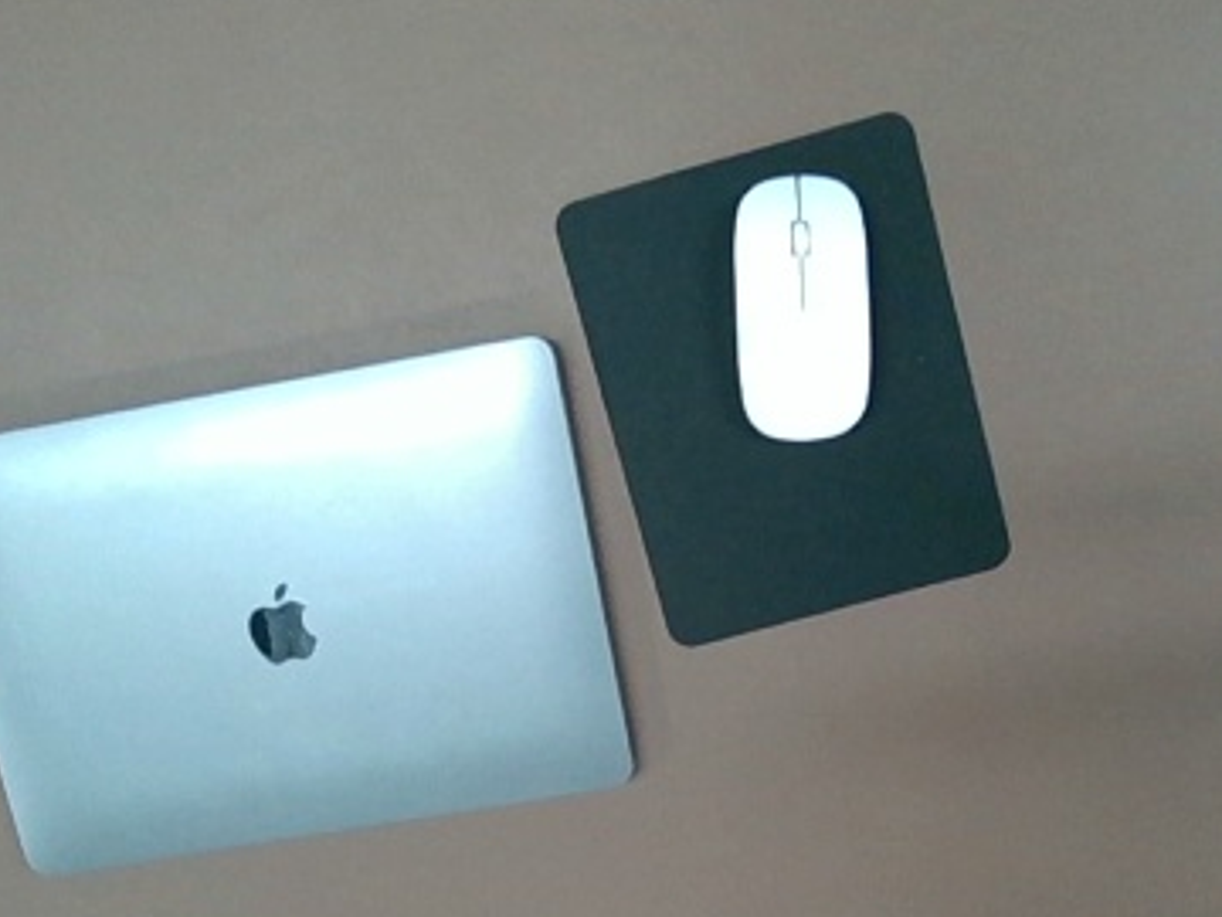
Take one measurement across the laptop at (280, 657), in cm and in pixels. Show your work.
True size ≈ 21.4 cm
Endpoints: (232, 390), (313, 835)
Size in the image = sqrt((313 - 232)^2 + (835 - 390)^2) = 452 px
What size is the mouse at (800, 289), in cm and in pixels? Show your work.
True size ≈ 11.3 cm
Endpoints: (796, 174), (807, 439)
Size in the image = sqrt((807 - 796)^2 + (439 - 174)^2) = 265 px
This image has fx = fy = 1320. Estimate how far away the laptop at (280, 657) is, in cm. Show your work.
Depth = focal length * true size / size in the image = 1320 * 21.4 / 452 = 62.5 cm
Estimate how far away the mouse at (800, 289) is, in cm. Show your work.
Depth = focal length * true size / size in the image = 1320 * 11.3 / 265 = 56.3 cm
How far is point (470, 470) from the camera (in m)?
0.603
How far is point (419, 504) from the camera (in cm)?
60.6
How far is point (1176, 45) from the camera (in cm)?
57.3
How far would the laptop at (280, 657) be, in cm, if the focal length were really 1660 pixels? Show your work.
Depth = focal length * true size / size in the image = 1660 * 21.4 / 452 = 78.6 cm
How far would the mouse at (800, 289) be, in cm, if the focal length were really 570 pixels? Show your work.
Depth = focal length * true size / size in the image = 570 * 11.3 / 265 = 24.3 cm
